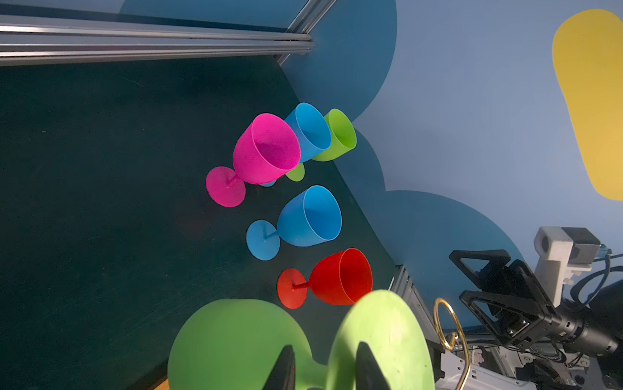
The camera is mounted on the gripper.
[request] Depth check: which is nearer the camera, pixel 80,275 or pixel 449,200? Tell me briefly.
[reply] I'd say pixel 80,275.
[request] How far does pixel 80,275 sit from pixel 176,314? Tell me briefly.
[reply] The distance is about 116 mm.
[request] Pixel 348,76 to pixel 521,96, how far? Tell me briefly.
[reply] Just about 396 mm.
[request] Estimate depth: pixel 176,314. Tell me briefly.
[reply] Estimated at 354 mm.
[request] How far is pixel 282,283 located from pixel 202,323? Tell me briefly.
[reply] Straight line: 330 mm.
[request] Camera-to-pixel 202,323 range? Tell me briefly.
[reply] It's about 167 mm away.
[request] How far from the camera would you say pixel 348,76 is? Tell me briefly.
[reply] Estimated at 693 mm.
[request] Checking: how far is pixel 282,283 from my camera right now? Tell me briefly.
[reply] 486 mm, roughly.
